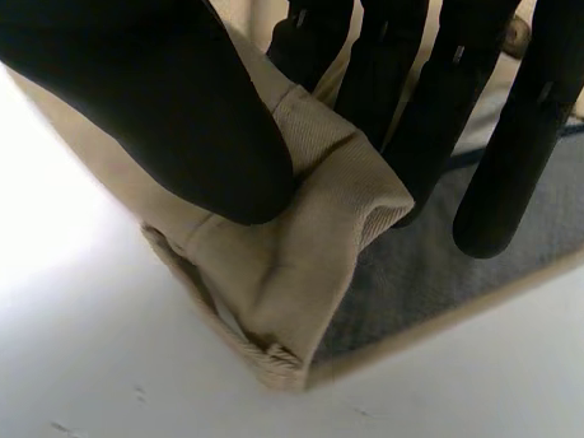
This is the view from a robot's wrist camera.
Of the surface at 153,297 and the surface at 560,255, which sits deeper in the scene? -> surface at 560,255
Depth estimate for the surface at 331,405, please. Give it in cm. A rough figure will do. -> 12
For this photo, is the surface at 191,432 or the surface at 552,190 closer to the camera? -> surface at 191,432
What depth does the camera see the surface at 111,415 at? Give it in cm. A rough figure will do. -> 11
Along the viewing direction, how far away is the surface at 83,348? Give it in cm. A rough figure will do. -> 12
